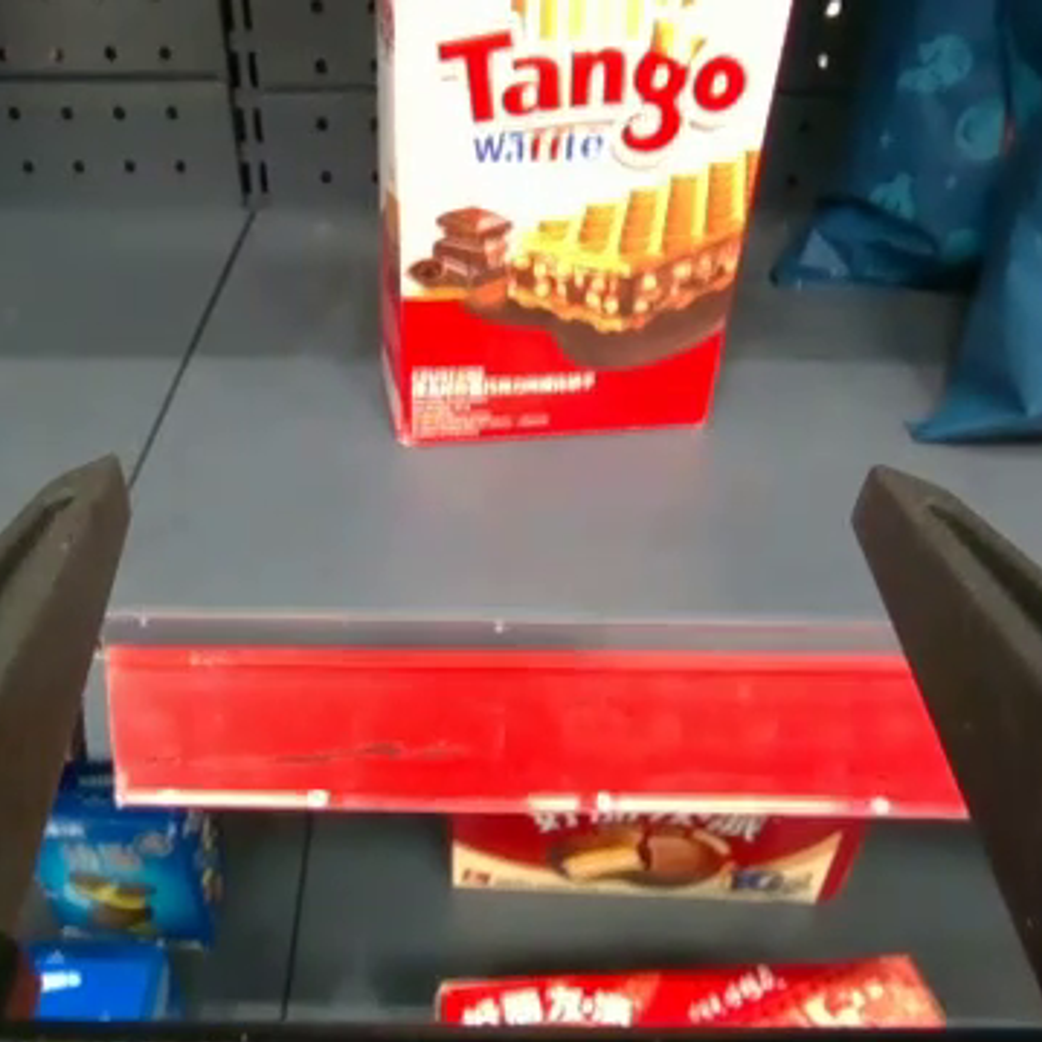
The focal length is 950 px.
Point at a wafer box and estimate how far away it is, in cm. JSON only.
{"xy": [579, 201], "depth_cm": 28.9}
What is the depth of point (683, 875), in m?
0.629
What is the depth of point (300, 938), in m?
0.622
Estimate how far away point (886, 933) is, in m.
0.618
